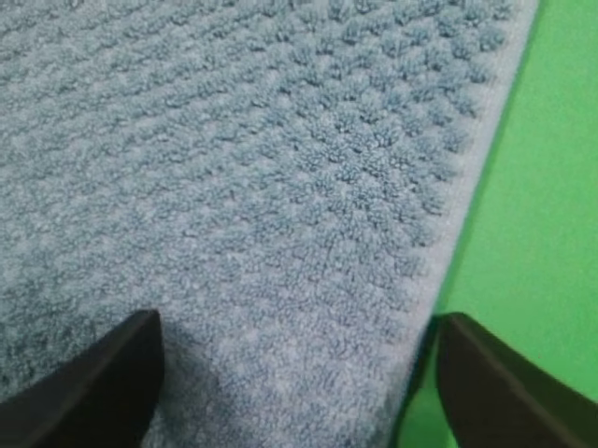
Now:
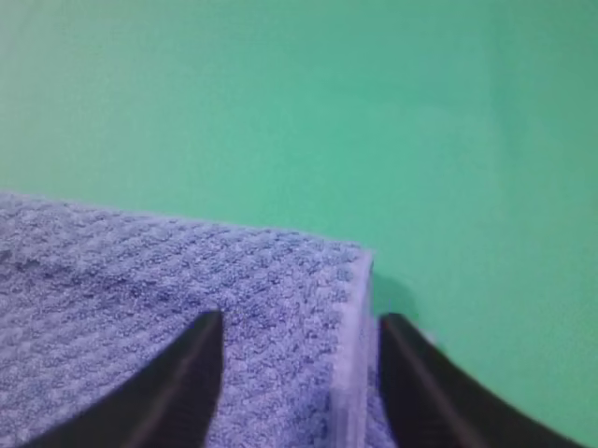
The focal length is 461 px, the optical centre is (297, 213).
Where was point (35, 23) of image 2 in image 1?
out of view
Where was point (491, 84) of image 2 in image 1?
out of view
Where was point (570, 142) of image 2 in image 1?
out of view
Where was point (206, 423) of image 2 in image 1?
on the gripper
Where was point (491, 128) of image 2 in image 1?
out of view
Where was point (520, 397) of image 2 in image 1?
out of view
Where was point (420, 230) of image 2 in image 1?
out of view
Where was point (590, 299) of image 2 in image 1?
out of view
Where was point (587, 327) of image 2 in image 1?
out of view
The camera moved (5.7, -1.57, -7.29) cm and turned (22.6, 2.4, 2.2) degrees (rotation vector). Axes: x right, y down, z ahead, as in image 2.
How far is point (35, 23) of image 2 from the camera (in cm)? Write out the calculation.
Match in image 1: out of view, so can't triangulate
Estimated depth ≈ 26.7 cm
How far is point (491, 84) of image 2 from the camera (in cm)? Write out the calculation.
Match in image 1: out of view, so can't triangulate
Estimated depth ≈ 24.2 cm
